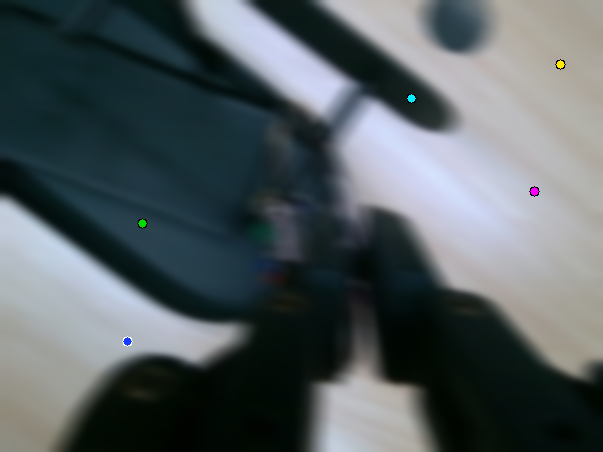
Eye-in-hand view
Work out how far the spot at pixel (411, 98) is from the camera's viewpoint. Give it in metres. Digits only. 0.106
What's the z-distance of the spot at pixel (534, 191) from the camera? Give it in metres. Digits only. 0.302
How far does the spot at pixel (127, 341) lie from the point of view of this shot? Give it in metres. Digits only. 0.292
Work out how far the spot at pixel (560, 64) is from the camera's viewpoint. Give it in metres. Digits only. 0.300
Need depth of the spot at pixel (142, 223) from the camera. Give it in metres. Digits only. 0.289
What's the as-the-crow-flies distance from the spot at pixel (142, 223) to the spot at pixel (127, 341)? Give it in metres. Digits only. 0.084
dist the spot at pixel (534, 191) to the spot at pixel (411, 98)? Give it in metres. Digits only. 0.245
